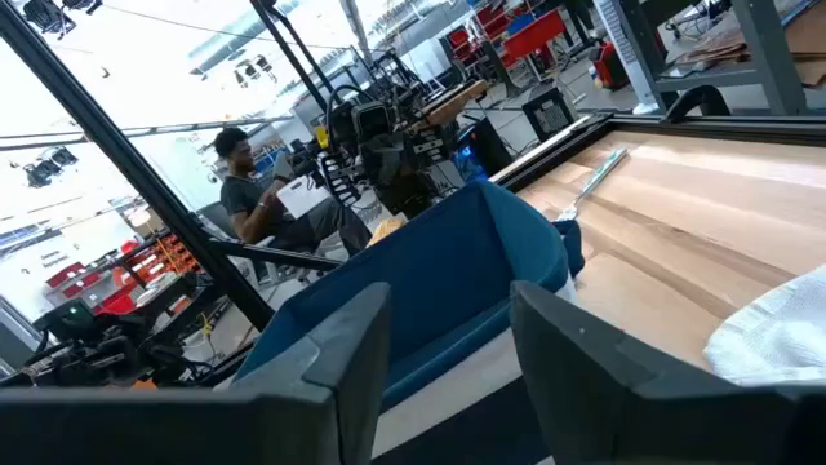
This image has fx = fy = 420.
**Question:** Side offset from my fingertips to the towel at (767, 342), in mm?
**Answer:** right: 206

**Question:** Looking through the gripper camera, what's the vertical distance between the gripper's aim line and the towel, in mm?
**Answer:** down: 96

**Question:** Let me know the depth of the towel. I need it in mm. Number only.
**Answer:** 252

